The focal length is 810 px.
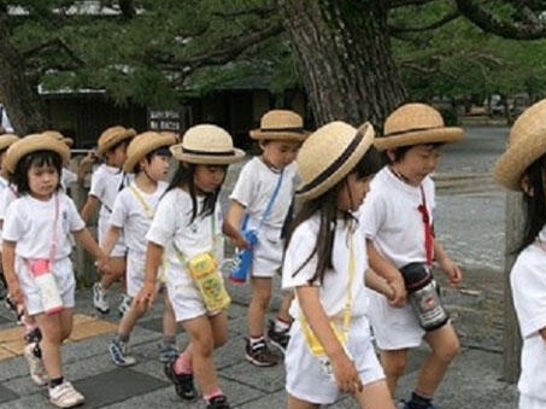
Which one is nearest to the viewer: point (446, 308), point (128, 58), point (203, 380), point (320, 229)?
point (320, 229)

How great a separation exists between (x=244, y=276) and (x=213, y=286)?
1242mm

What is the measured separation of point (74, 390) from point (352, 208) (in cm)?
244

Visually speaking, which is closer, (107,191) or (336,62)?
(336,62)

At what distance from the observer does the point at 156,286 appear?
427 centimetres

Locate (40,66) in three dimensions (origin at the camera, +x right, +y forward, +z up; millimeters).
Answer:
(-3026, 11137, 1790)

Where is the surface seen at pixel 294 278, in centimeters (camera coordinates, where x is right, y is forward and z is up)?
(8, 295, -27)

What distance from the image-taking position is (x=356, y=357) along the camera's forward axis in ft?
9.87

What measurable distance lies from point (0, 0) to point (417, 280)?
9.41m

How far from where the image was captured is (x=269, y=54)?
12439 millimetres

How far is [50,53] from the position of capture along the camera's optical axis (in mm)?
10790

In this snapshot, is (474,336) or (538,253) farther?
(474,336)

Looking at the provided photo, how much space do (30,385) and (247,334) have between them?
141 centimetres

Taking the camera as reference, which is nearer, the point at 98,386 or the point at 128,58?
the point at 98,386

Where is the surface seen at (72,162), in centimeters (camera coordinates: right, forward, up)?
(-207, 878, 43)

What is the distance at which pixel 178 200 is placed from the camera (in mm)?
4262

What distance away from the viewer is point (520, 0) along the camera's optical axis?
6250 millimetres

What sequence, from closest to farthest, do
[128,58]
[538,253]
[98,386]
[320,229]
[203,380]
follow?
[538,253]
[320,229]
[203,380]
[98,386]
[128,58]

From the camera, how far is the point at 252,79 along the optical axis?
85.2 ft

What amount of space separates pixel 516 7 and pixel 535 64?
10844 millimetres

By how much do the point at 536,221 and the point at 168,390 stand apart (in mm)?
3216

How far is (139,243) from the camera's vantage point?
553 cm

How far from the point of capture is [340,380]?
9.13ft
